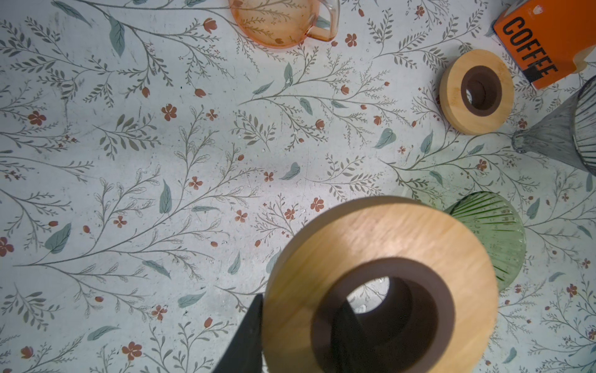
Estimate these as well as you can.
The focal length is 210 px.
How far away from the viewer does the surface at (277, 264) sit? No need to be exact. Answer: That's 8 cm.
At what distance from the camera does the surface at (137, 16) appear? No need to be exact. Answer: The depth is 23 cm.
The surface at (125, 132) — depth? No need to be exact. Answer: Its depth is about 23 cm.
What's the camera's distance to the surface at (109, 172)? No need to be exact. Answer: It's 23 cm away.
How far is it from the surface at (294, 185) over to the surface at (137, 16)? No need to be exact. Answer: Close to 25 cm.
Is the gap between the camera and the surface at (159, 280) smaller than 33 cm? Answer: Yep.
